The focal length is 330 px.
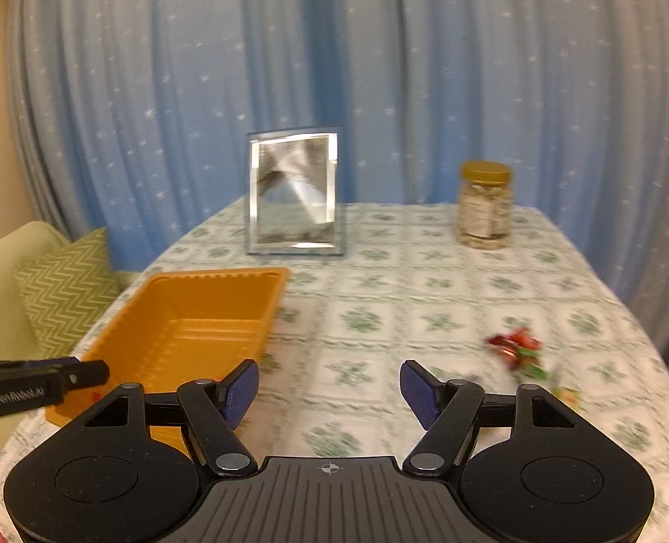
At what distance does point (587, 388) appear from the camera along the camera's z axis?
0.259 m

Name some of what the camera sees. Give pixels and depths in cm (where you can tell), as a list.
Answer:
- blue star-printed curtain [330, 69]: 72.7 cm
- gold-lidded clear jar [484, 206]

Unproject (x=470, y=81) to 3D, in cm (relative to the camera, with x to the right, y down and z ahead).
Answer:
(32.5, -46.0, 65.1)

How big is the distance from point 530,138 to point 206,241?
2.551ft

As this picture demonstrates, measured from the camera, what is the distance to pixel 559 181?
0.729 m

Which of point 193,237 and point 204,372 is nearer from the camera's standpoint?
point 204,372

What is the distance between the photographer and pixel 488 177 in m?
0.484

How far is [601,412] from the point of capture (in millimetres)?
229

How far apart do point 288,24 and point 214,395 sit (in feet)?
2.751

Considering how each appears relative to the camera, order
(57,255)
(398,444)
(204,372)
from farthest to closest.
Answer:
(57,255) > (204,372) > (398,444)

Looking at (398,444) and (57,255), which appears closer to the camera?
(398,444)

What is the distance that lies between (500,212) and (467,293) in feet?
0.584

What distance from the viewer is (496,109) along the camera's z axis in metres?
0.645

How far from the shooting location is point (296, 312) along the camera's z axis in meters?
0.431

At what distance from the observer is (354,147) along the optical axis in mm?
738

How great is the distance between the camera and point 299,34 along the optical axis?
2.119 feet

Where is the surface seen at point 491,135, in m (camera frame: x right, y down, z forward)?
(0.374, -0.330, 0.683)

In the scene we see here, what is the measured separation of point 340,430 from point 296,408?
0.168 ft
